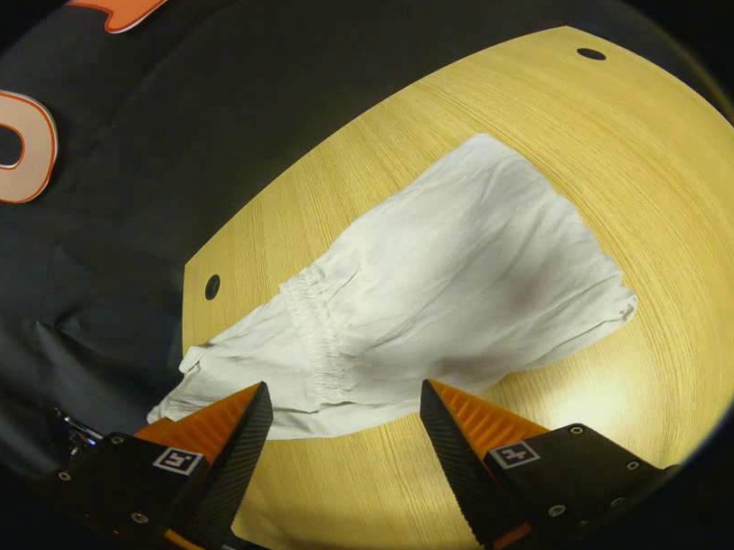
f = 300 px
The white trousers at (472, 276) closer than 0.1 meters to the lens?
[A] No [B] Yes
A
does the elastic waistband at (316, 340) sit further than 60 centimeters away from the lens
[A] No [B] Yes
A
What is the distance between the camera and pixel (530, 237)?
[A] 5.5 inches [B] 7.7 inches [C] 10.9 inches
B
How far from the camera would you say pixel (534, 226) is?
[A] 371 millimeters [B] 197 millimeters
B
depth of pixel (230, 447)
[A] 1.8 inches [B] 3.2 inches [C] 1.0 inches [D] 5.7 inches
B
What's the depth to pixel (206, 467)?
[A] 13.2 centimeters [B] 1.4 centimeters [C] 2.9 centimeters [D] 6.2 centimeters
D
